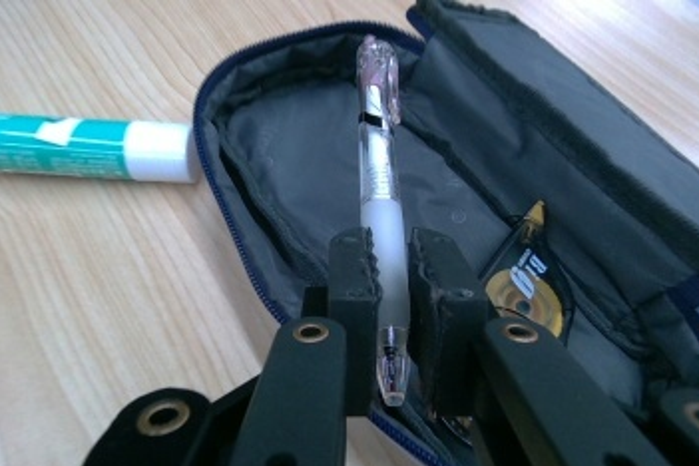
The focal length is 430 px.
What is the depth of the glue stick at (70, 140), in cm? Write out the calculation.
Physical size: about 2.3 cm
Edge pixels: (69, 174), (72, 118)
Apparent size = sqrt((72 - 69)^2 + (174 - 118)^2) = 56 px
Distance from the camera = focal length * physical size / apparent size = 430 * 2.3 / 56 = 17.7 cm
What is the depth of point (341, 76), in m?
0.224
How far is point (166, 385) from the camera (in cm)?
15.4
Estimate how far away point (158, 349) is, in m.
0.160
